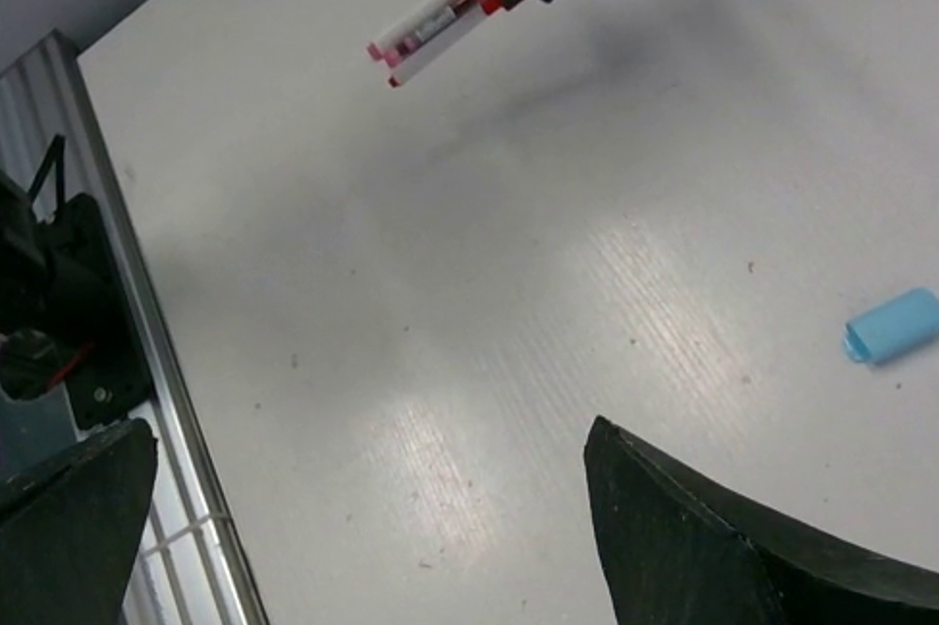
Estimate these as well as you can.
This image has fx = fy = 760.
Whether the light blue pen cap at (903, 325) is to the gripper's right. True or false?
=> True
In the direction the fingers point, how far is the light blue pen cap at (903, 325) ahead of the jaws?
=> 16.6 centimetres
